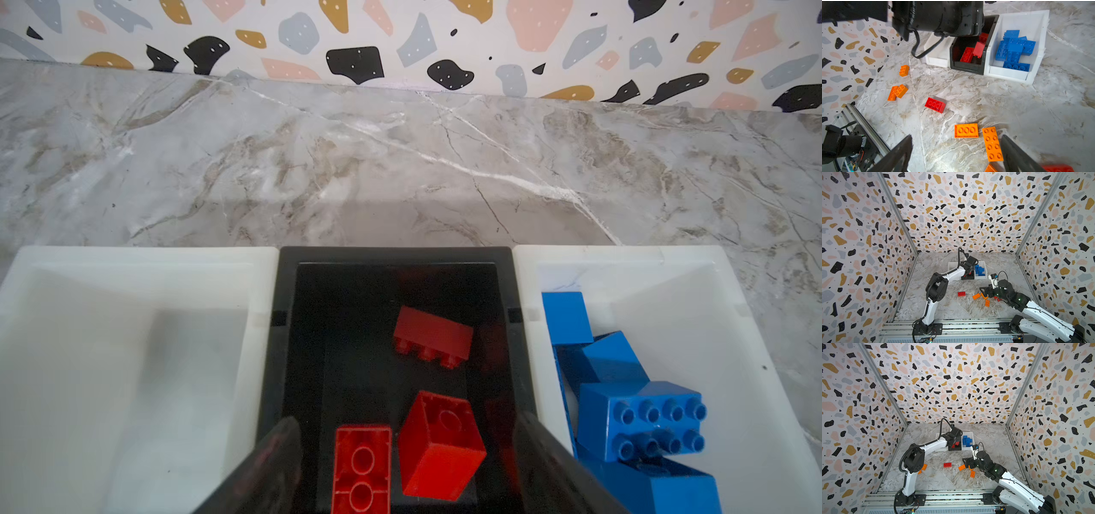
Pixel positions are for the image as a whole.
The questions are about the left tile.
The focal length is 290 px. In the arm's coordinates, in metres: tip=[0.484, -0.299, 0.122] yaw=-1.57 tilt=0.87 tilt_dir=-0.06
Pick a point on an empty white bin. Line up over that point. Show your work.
Empty white bin: pixel (133, 256)
Spot straight below the gripper: (391, 420)
Offset right in the image: about -0.128 m
Offset up in the image: about 0.072 m
Image right, in the arm's axes = (cos(yaw), sin(yaw)) = (cos(-1.57), sin(-1.57)) = (0.001, -1.000)
Image up, in the arm's axes = (-sin(yaw), cos(yaw)) = (1.000, 0.001)
Move = offset right * image right + offset up * image up = -0.128 * (0.001, -1.000) + 0.072 * (1.000, 0.001) = (0.072, 0.128) m
New position = tip + move = (0.484, -0.299) + (0.072, 0.128) = (0.556, -0.171) m
Distance to move = sqrt(0.072^2 + 0.128^2) = 0.147 m
Lined up before the move (within 0.02 m)? 0.147 >= 0.02, so no
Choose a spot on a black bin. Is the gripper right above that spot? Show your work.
Black bin: pixel (396, 254)
Spot straight below the gripper: (391, 420)
Offset right in the image: about -0.001 m
Offset up in the image: about 0.074 m
Image right, in the arm's axes = (cos(yaw), sin(yaw)) = (cos(-1.57), sin(-1.57)) = (0.001, -1.000)
Image up, in the arm's axes = (-sin(yaw), cos(yaw)) = (1.000, 0.001)
Move = offset right * image right + offset up * image up = -0.001 * (0.001, -1.000) + 0.074 * (1.000, 0.001) = (0.074, 0.001) m
New position = tip + move = (0.484, -0.299) + (0.074, 0.001) = (0.558, -0.298) m
Distance to move = sqrt(0.074^2 + 0.001^2) = 0.074 m
Lined up (within 0.02 m)? 0.074 >= 0.02, so no
